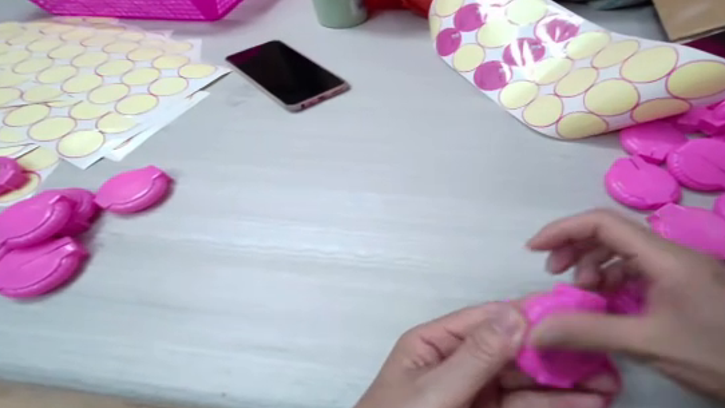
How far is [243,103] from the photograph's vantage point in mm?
445

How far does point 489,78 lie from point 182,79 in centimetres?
34.1

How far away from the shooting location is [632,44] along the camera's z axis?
30.9cm

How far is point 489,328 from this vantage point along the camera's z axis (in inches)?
8.16

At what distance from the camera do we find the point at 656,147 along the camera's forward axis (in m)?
0.33

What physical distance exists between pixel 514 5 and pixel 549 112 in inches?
6.50

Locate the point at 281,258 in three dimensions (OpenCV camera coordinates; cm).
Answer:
(-5.9, 5.1, 33.5)

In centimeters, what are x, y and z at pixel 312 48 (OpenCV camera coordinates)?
(-6.1, -25.3, 48.6)

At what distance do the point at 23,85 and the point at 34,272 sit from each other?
1.000 ft

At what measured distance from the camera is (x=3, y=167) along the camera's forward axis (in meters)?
0.40

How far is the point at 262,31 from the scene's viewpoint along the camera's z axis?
52.4 centimetres

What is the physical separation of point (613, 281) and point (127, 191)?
36.8cm

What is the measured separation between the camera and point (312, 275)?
32.4cm

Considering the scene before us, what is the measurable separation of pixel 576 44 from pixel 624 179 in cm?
17.6

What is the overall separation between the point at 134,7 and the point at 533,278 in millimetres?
672

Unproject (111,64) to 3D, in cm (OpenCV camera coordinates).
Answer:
(-29.3, -21.9, 48.7)

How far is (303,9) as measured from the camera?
556mm

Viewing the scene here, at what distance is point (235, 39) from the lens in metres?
0.52
